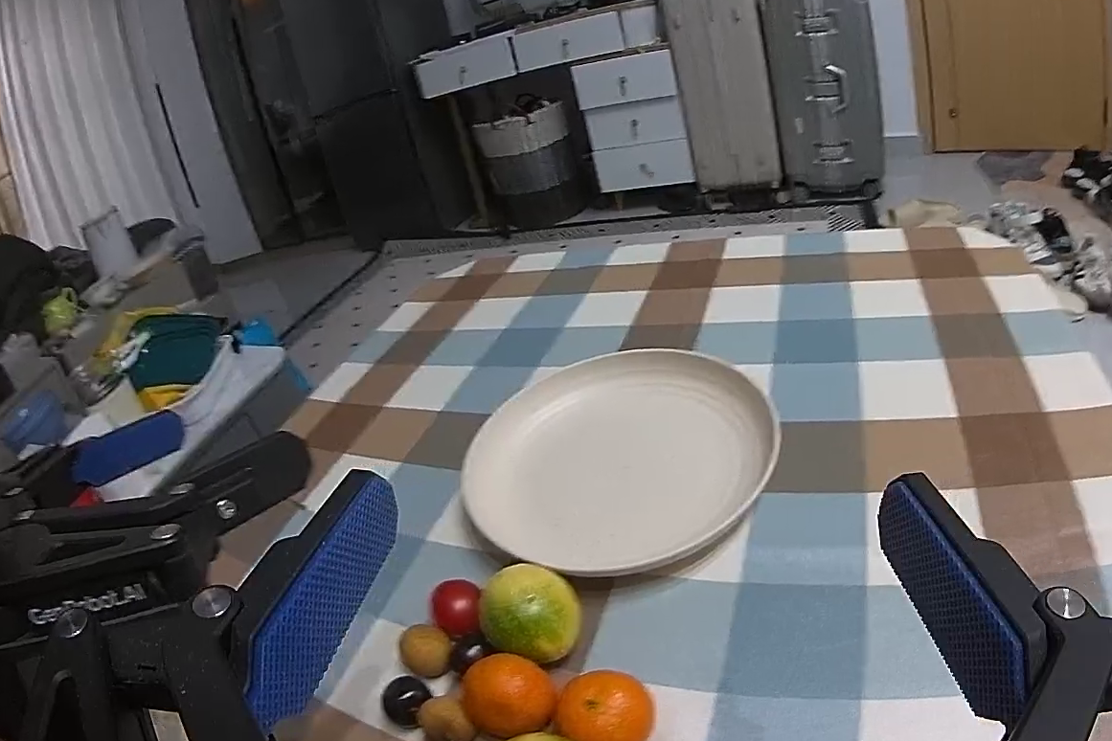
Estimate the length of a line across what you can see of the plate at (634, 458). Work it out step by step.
Physical span ≈ 19.6 cm
Edges: (464, 503), (779, 424)
Span in the image = √((779 − 464)² + (503 − 424)²) = 325 px
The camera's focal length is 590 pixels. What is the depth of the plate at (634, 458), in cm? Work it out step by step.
Depth = focal length × physical span ÷ span in the image = 590 × 19.6 ÷ 325 = 35.6 cm
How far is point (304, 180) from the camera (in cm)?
256.7
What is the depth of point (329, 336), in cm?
174.9
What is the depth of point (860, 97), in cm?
167.1
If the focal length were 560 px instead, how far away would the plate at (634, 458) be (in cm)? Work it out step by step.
Depth = focal length × physical span ÷ span in the image = 560 × 19.6 ÷ 325 = 33.8 cm
